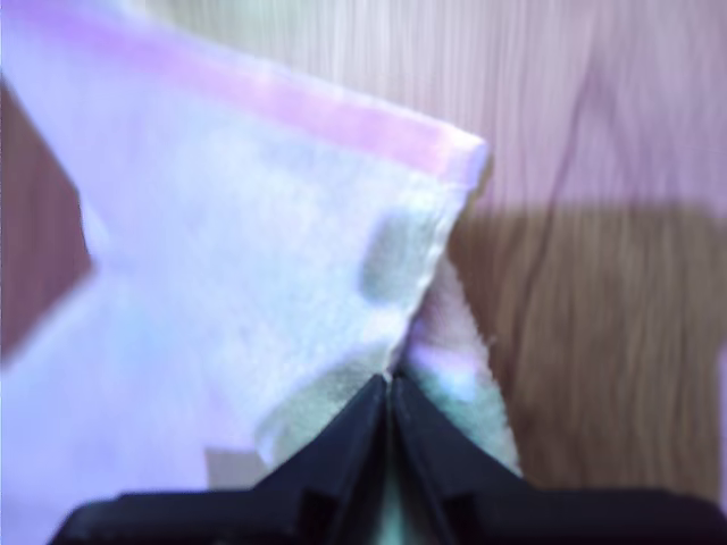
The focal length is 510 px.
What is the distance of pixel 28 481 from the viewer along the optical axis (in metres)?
0.230

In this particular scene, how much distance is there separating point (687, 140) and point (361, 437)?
0.319ft

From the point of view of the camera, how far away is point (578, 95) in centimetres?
13.1

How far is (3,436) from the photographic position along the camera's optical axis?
244 mm

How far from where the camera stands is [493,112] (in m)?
0.142

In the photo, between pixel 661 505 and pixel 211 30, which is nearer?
pixel 661 505

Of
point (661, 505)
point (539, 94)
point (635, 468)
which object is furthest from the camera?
point (539, 94)

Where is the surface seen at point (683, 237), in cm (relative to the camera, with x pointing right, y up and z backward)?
(6.8, 0.9, -11.3)

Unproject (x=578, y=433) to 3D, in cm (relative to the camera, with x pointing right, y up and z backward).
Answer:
(4.7, -3.5, -11.8)

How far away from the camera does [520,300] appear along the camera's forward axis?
0.424ft

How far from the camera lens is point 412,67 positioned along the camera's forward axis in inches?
6.25

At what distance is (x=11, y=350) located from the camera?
257 millimetres

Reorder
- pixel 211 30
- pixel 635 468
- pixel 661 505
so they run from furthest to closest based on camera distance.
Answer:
pixel 211 30 > pixel 635 468 > pixel 661 505

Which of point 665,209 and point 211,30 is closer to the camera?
point 665,209

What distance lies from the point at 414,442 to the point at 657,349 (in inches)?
2.31

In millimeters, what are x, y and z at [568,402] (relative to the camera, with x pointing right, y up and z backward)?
(46, -29, -120)

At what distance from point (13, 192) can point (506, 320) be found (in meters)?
0.286

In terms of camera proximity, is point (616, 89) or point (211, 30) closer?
point (616, 89)

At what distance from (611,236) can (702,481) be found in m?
0.055

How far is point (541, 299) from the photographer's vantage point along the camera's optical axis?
12.7 cm

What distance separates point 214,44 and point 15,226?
15.8cm

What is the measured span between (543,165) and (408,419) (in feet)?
0.243

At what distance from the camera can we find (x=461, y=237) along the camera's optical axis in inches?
5.54
